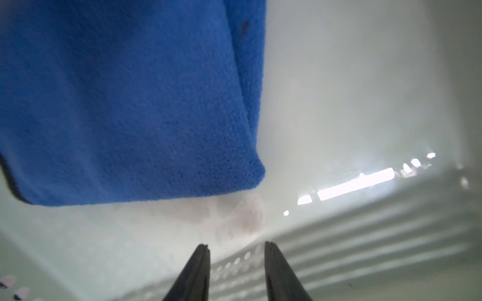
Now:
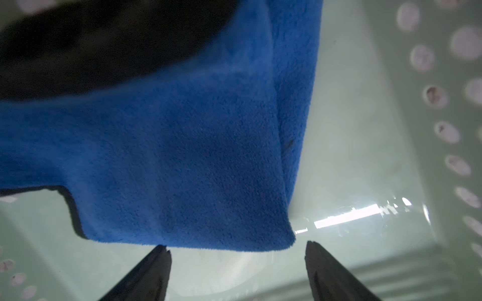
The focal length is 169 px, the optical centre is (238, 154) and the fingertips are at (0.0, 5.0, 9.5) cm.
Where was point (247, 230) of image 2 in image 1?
[198, 161]
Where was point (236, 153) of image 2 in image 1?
[170, 51]
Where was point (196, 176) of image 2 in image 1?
[125, 97]
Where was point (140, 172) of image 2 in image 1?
[57, 101]
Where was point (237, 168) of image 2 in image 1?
[173, 74]
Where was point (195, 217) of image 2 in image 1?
[136, 156]
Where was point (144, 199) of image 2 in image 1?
[73, 141]
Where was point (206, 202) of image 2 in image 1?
[145, 133]
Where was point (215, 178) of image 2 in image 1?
[149, 96]
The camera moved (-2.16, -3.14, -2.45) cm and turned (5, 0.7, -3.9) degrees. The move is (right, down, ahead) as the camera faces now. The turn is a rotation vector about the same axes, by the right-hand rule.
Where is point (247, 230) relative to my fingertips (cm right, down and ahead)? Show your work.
Same point in image 1: (198, 161)
Lens distortion: small, but non-square pixels can throw off triangulation
Depth by eye ~ 9.2 cm
Right of the camera ~ 0.5 cm
Down from the camera ~ 3.8 cm
From the fingertips = (right, down, depth) - fingertips = (0.5, 3.8, 9.2) - (0.0, 5.0, 9.5) = (0.5, -1.2, -0.3) cm
Between the fingers? maybe
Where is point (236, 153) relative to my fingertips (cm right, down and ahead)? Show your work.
Same point in image 1: (170, 51)
Lens distortion: small
With the camera's turn undone = (170, 51) rotated by (-5, -0.7, 3.9) degrees = (177, 66)
Disparity in y = 66 - 153 = -87 px
Pixels from centre = 66 - 154 = -88 px
Depth = (focal length * move down - pixels from centre * move ahead) / disparity = (169 * (-3.14) - (-88) * (-2.45)) / (-87) = (-530.66 - 215.6) / (-87) = -746.26 / (-87) = 8.6 cm
Right of the camera = (x - centre x) * depth / focal length = (236 - 238) * 8.6 / 169 = -0.1 cm
Down from the camera = (y - centre y) * depth / focal length = (153 - 154) * 8.6 / 169 = -0.1 cm
From the fingertips = (right, down, depth) - fingertips = (-0.1, -0.1, 8.6) - (0.0, 5.0, 9.5) = (-0.1, -5.1, -0.9) cm
Between the fingers? no
